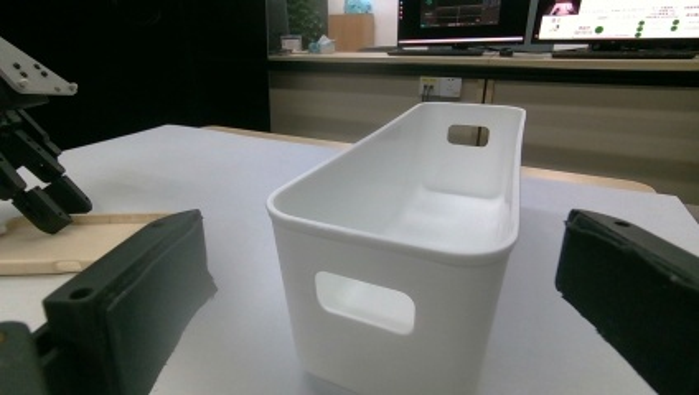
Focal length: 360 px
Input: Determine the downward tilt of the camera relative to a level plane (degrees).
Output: approx. 26 degrees
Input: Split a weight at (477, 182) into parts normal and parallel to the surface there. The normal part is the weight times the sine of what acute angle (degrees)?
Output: approx. 15 degrees
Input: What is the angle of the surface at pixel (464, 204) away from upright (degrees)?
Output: approx. 89 degrees
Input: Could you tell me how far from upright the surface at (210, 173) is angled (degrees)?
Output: approx. 90 degrees
